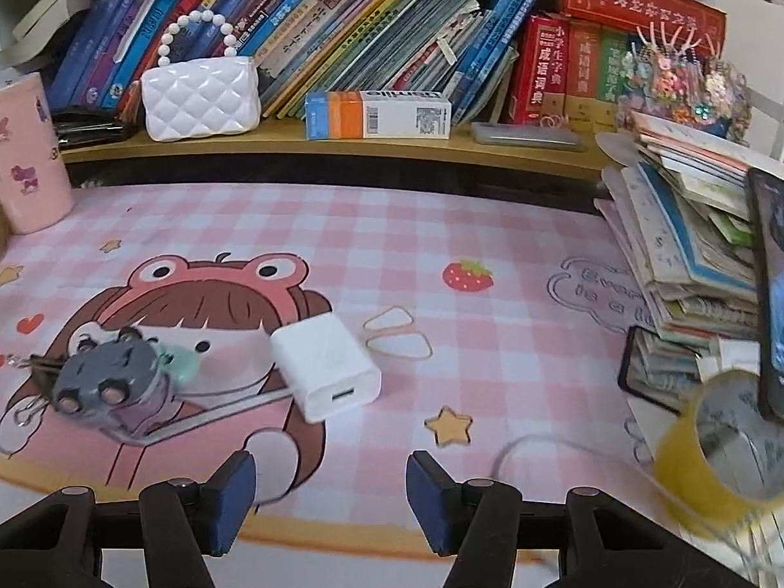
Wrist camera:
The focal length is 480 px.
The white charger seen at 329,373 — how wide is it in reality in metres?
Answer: 0.043 metres
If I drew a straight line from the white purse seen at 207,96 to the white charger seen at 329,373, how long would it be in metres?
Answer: 0.360 metres
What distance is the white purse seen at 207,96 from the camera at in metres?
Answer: 0.442 metres
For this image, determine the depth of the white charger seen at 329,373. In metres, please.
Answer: 0.242 metres
